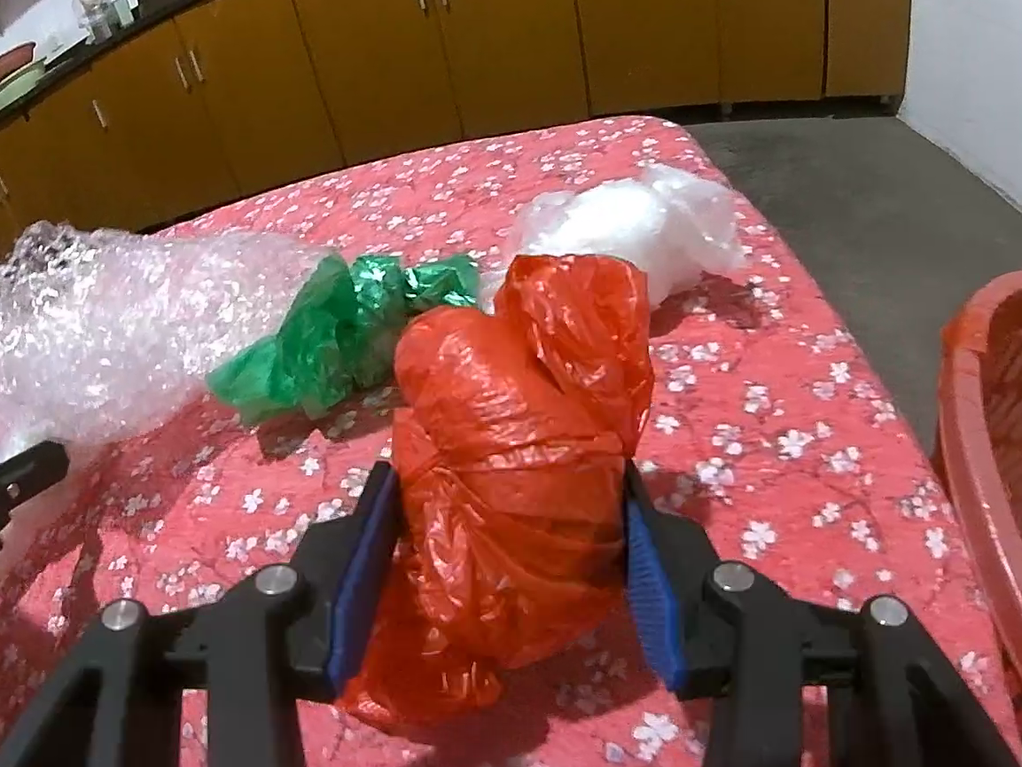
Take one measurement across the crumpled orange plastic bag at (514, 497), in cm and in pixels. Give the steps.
Real size ≈ 4.4 cm
Edge pixels: (398, 478), (623, 516)
Size in pixels = √((623 - 398)² + (516 - 478)²) = 228 px
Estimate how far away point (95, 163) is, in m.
1.410
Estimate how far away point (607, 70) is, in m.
1.380
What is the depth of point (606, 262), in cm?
11.2
